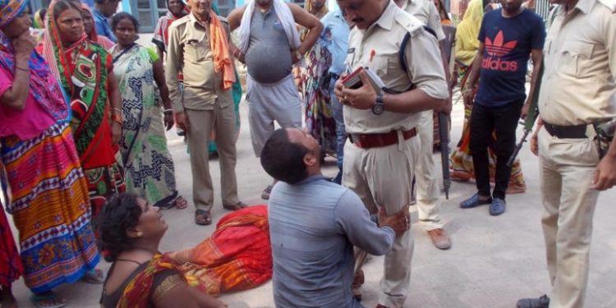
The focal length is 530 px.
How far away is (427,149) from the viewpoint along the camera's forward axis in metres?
3.74

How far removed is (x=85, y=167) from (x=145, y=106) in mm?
864

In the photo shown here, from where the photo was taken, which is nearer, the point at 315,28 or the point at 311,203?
the point at 311,203

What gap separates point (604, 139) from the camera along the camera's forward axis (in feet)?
7.62

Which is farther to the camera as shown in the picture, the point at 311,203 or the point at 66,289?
the point at 66,289

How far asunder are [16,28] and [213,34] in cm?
154

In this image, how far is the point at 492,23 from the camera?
412cm

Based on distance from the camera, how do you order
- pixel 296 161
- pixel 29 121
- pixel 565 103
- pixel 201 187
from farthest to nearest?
pixel 201 187
pixel 29 121
pixel 565 103
pixel 296 161

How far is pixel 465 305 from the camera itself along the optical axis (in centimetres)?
302

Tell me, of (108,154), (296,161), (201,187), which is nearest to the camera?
(296,161)

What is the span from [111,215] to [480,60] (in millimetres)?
3346

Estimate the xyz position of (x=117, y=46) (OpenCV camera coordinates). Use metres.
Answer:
(-1.54, -0.87, 4.25)

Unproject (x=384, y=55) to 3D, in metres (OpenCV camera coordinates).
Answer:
(0.37, -0.47, 2.52)

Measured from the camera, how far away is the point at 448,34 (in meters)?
4.80

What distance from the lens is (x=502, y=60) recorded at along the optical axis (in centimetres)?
409

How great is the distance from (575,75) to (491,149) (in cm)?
243

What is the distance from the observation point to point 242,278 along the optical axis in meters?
3.28

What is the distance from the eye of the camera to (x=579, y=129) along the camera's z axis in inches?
95.3

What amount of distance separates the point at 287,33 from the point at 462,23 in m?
1.97

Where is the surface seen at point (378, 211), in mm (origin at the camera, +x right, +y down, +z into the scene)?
(380, 311, 2848)

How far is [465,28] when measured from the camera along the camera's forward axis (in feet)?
17.5

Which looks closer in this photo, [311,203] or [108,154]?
[311,203]

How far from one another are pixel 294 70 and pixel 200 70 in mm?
2446
